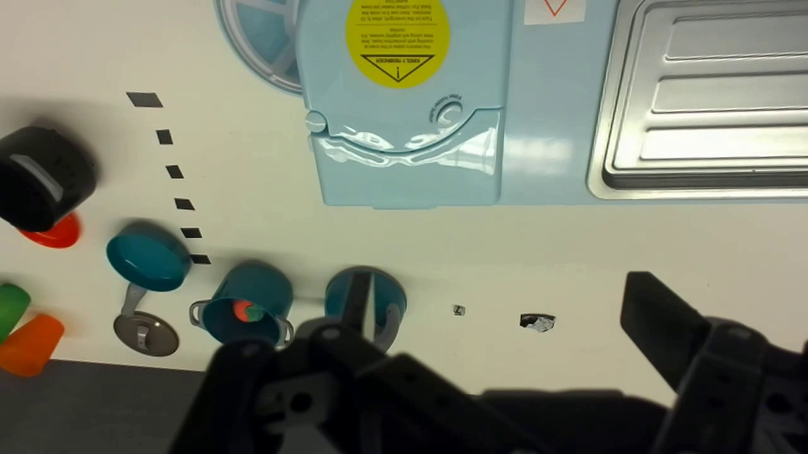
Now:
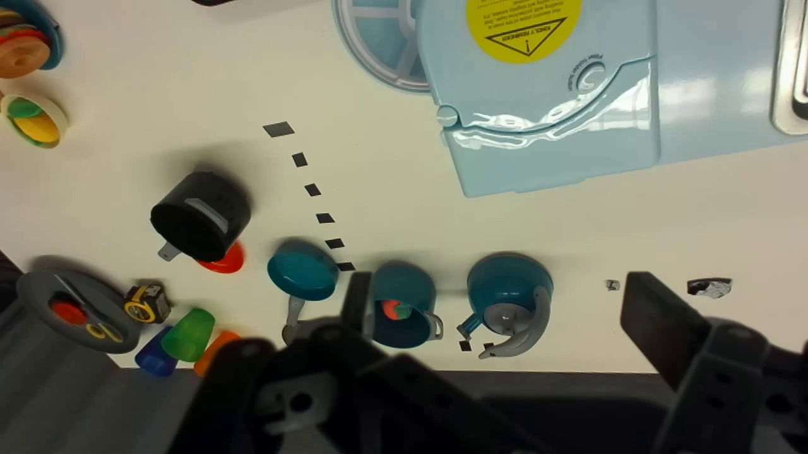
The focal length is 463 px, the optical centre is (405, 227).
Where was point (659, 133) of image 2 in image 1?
[501, 176]
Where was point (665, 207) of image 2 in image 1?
[511, 245]
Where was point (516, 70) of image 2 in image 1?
[386, 93]
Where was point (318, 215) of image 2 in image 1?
[176, 200]
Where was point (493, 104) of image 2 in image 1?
[361, 120]
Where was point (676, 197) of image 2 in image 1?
[521, 238]
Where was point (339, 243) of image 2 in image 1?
[197, 233]
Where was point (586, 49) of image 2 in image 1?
[448, 88]
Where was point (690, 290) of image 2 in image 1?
[522, 322]
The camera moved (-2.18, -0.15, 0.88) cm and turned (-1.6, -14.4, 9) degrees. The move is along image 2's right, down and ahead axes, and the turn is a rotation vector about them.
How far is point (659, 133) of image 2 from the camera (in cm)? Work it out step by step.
Same point in image 1: (501, 176)
Lens distortion: small
Without the rotation = (501, 176) rotated by (1.6, 14.4, -9) degrees = (621, 132)
Parallax in x = 621 - 659 = -38 px
Pixels from centre = 621 - 405 = 216 px
Depth = (focal length * move right - pixels from centre * move ahead) / parallax = (463 * (-2.18) - 216 * 0.88) / (-38) = (-1009.34 - 190.08) / (-38) = -1199.42 / (-38) = 31.6 cm
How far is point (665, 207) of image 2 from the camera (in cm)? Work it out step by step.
Same point in image 1: (511, 245)
Lens distortion: small
Without the rotation = (511, 245) rotated by (1.6, 14.4, -9) degrees = (644, 205)
Parallax in x = 644 - 665 = -21 px
Pixels from centre = 644 - 405 = 239 px
Depth = (focal length * move right - pixels from centre * move ahead) / parallax = (463 * (-2.18) - 239 * 0.88) / (-21) = (-1009.34 - 210.32) / (-21) = -1219.66 / (-21) = 58.1 cm
